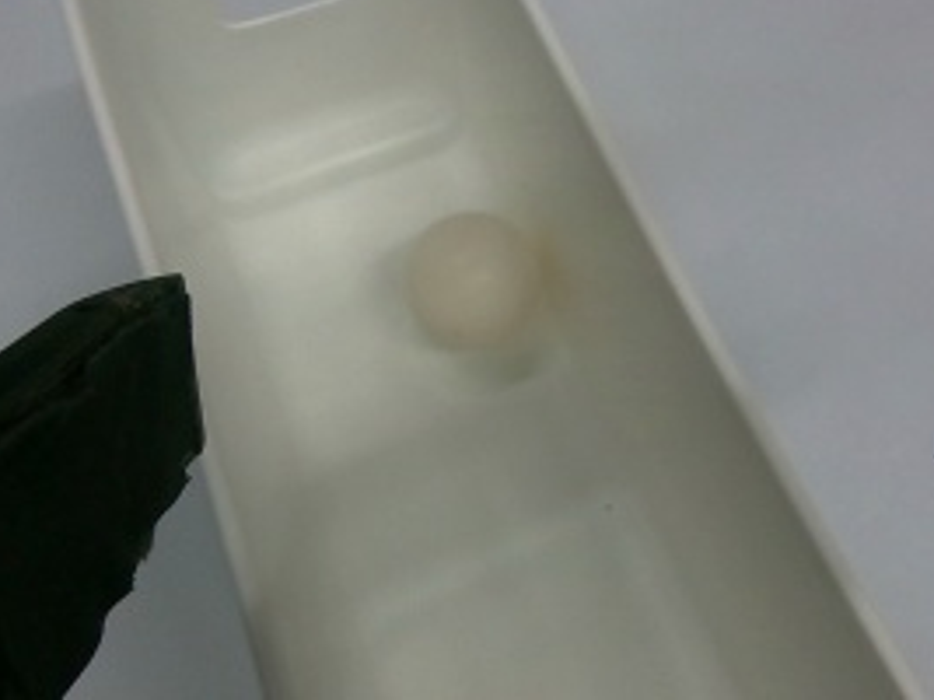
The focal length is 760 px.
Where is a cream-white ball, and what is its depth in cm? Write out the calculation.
Position in the image: (470, 264)
Edges: (475, 215), (475, 348)
Span in pixels = 348 - 215 = 133 px
Physical span ≈ 4.4 cm
Distance from the camera = focal length * physical span / span in pixels = 760 * 4.4 / 133 = 25.1 cm
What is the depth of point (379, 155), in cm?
26.1
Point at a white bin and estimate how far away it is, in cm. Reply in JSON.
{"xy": [519, 533], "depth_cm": 21.8}
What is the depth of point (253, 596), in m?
0.13
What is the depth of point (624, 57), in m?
0.28
